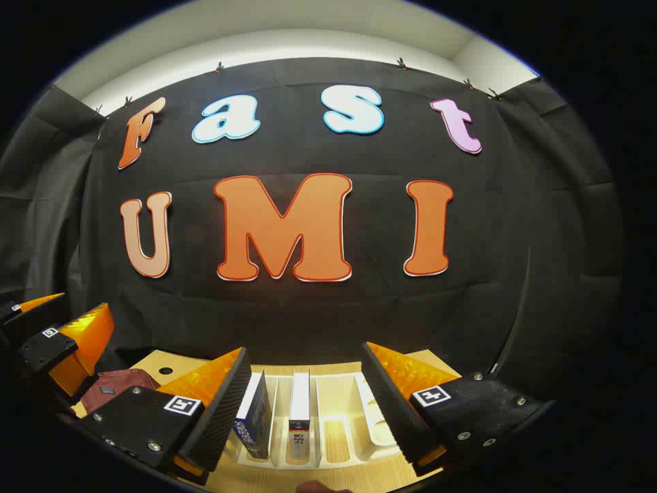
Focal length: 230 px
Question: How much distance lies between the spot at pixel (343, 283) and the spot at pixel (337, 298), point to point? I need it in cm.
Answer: I get 5.4 centimetres.

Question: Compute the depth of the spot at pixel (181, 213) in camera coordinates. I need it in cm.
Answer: Maybe 50.7 centimetres.

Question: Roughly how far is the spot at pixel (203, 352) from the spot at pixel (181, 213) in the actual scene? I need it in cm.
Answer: About 54.7 centimetres apart.

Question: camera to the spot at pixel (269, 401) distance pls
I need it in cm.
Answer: Roughly 35.8 centimetres from the viewpoint.

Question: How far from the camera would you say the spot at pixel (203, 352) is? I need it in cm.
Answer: I'd estimate 60.7 centimetres.

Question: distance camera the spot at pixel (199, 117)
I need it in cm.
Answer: I'd say 51.1 centimetres.

